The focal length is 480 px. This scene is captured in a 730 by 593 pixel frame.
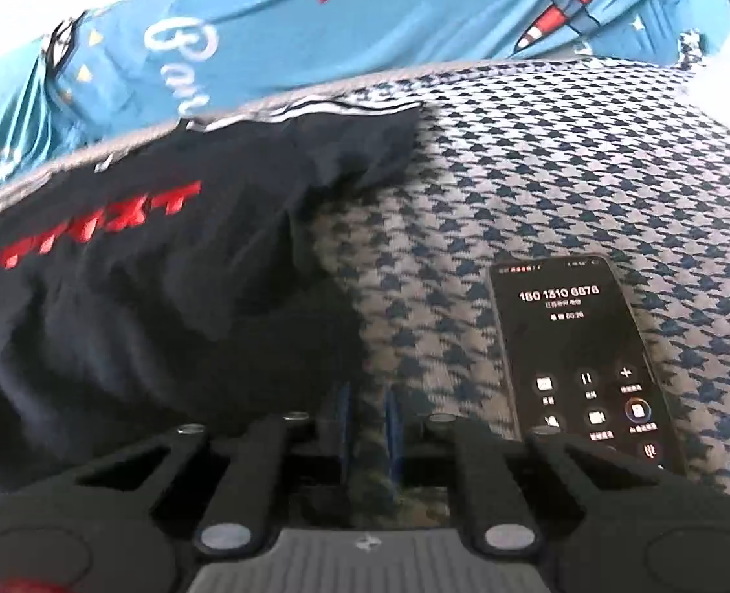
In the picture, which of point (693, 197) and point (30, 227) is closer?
point (693, 197)

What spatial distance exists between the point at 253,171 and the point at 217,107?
0.583 feet

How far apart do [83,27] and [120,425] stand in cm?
48.8

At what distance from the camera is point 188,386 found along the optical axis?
244 mm

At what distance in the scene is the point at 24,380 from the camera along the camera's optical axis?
26.0cm

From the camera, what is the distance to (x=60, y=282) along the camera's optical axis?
33.2cm

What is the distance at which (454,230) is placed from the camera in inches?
12.39

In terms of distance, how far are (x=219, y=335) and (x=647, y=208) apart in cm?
30.2

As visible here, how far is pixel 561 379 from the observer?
8.34 inches

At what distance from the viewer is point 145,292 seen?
0.305 m

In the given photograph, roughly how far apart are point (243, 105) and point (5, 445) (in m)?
0.421

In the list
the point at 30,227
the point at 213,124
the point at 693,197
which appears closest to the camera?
the point at 693,197

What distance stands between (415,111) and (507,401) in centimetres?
30.3

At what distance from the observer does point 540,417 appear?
200 mm

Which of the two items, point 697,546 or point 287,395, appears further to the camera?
point 287,395

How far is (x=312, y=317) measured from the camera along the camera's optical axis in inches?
10.71

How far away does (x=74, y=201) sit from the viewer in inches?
15.76

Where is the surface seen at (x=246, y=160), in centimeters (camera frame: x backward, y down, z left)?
(-40.1, -11.8, 10.3)

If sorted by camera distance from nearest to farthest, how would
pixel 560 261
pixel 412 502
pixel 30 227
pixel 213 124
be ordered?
pixel 412 502, pixel 560 261, pixel 30 227, pixel 213 124

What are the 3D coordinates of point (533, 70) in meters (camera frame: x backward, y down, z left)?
(-0.507, -0.269, -0.202)

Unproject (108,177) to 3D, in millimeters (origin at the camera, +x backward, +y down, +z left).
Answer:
(-420, -116, 254)

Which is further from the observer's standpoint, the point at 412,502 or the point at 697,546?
the point at 412,502
